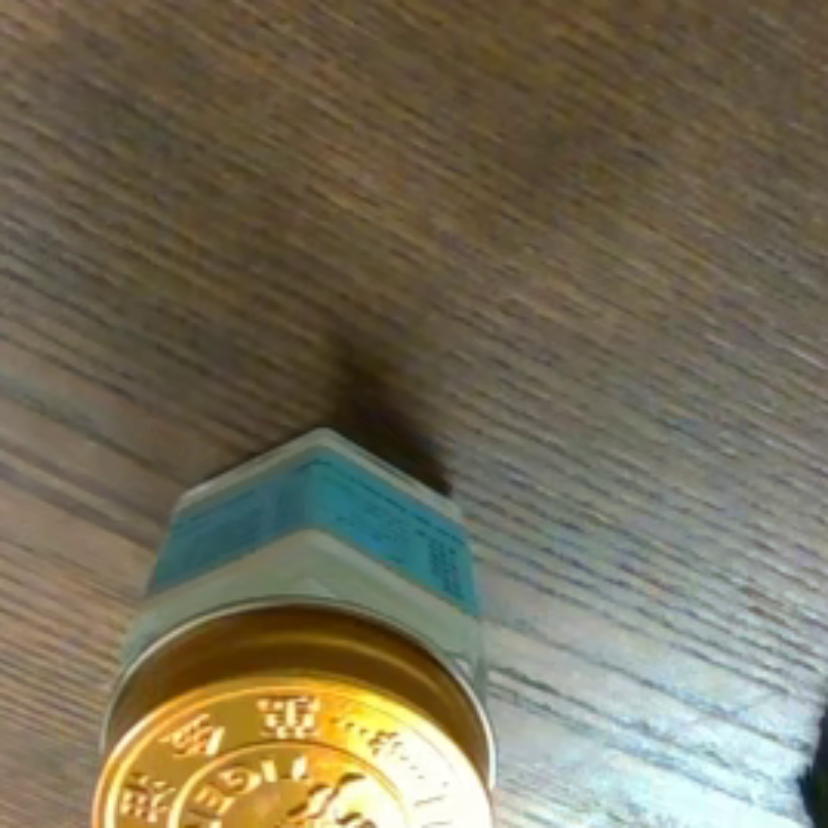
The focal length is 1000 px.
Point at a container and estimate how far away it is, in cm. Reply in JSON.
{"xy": [297, 734], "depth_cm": 9.1}
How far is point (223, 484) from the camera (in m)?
0.132
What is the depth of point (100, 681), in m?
0.152
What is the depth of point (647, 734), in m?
0.153
